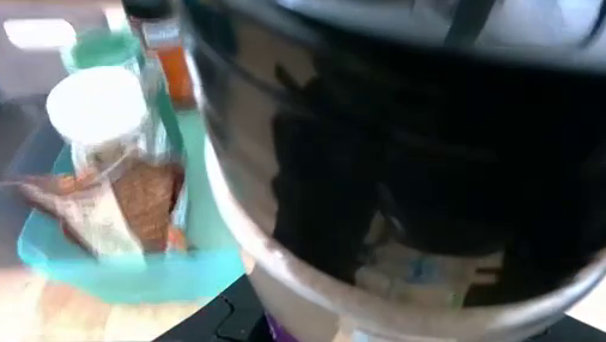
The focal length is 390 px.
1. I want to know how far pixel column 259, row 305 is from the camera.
6.9 centimetres
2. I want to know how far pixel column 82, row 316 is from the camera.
23.5 centimetres
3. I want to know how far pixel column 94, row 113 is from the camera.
19.2 centimetres
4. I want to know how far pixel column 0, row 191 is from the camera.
20.5 centimetres
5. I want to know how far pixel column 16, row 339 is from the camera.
22.8 centimetres
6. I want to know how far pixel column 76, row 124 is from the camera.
18.7 centimetres
